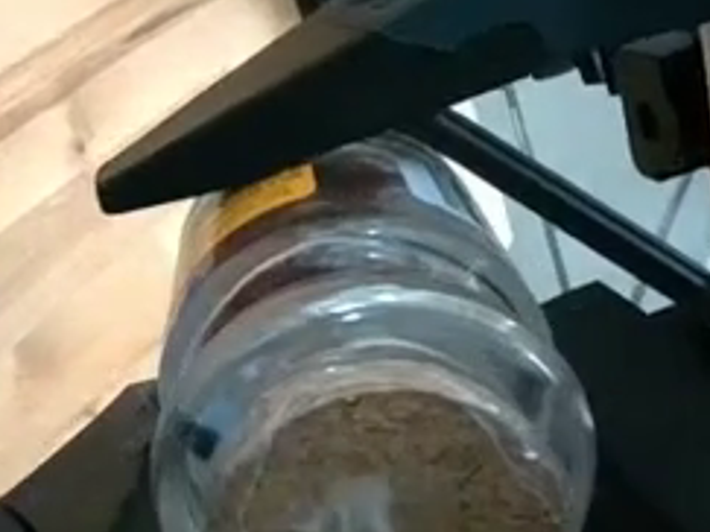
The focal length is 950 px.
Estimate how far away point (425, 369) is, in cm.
7.4
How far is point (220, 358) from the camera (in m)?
0.080
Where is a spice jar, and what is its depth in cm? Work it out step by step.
Location: (375, 428)
Edge pixels: (157, 495), (552, 351)
Apparent size = √((552 − 157)² + (495 − 351)²) = 420 px
Physical size ≈ 3.5 cm
Depth = focal length × physical size ÷ apparent size = 950 × 3.5 ÷ 420 = 7.9 cm
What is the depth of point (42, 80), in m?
0.418
